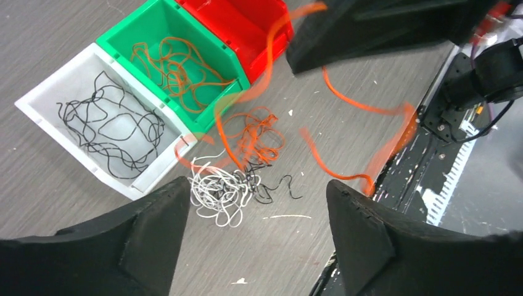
the way the white rectangular plastic bin at <68, 86> has to move sideways to be horizontally centred in the shot: right.
In the photo, the white rectangular plastic bin at <68, 86> appears, relative to the red rectangular plastic bin at <238, 20>, more to the left.
Along the image's vertical axis, the red rectangular plastic bin at <238, 20> is displaced from the white rectangular plastic bin at <68, 86> in this direction: up.
